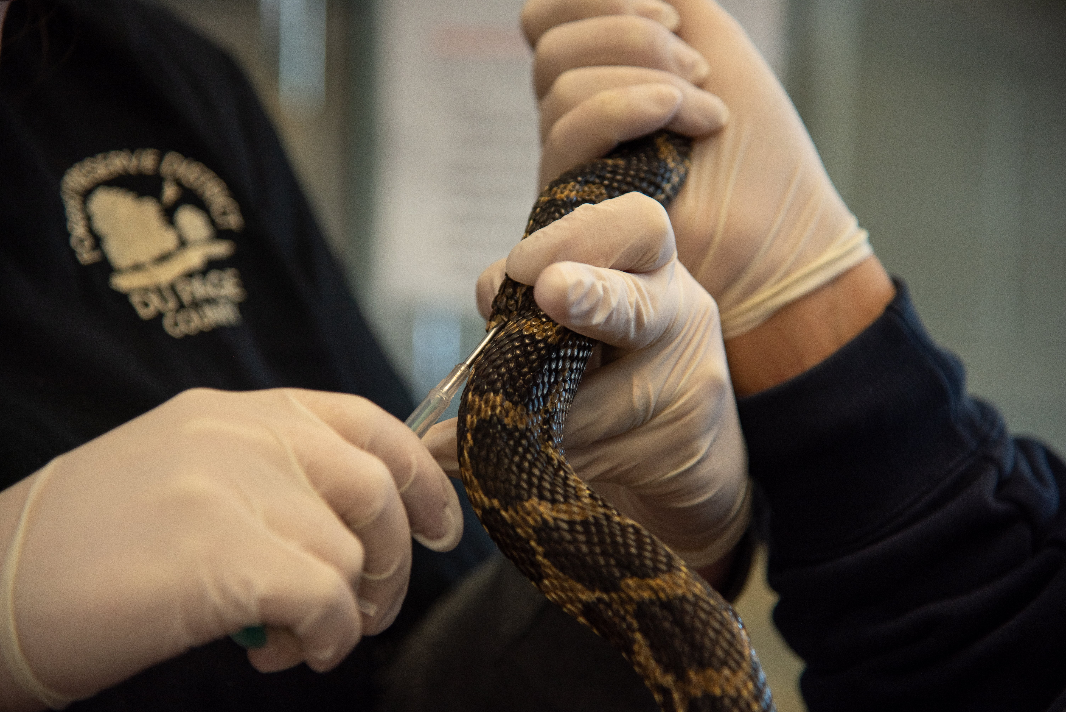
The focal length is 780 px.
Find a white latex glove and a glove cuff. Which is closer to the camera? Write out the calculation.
White latex glove: at (641, 375), depth ≈ 22.7 cm
Glove cuff: at (797, 283), depth ≈ 28.4 cm
Depths: 22.7 < 28.4
Closer: white latex glove
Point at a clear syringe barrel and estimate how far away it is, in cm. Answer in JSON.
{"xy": [437, 401], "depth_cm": 21.6}
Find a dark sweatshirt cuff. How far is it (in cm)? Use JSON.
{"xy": [861, 437], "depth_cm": 26.2}
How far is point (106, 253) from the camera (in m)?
0.29
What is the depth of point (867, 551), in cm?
25.3
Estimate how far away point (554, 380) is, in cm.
20.7
